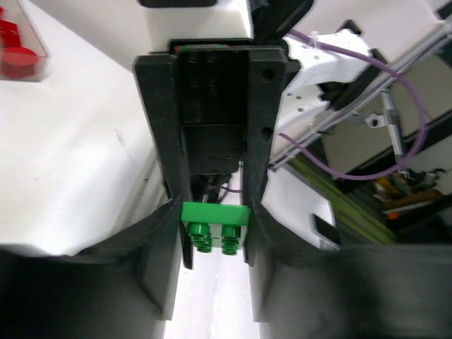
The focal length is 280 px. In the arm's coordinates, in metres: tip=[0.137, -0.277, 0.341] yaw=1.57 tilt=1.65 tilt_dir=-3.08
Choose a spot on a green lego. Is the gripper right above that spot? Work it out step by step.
Green lego: at (214, 225)
Spot straight below the gripper: (58, 338)
Gap right in the picture ~ 0.002 m
Gap up in the picture ~ -0.013 m (measured in the arm's xy plane; from this camera angle, the point appears above the landing spot)
Picture right, in the arm's axes = (cos(yaw), sin(yaw)) = (cos(1.57), sin(1.57)) = (0.001, 1.000)
Picture up, in the arm's axes = (-sin(yaw), cos(yaw)) = (-1.000, 0.001)
Move = gap right * picture right + gap up * picture up = 0.002 * (0.001, 1.000) + (-0.013) * (-1.000, 0.001) = (0.013, 0.002) m
Goal = tip + move = (0.137, -0.277) + (0.013, 0.002) = (0.150, -0.275) m
Distance to move = sqrt(0.013**2 + 0.002**2) = 0.013 m
Lined up (within 0.02 m)? 0.013 < 0.02, so yes
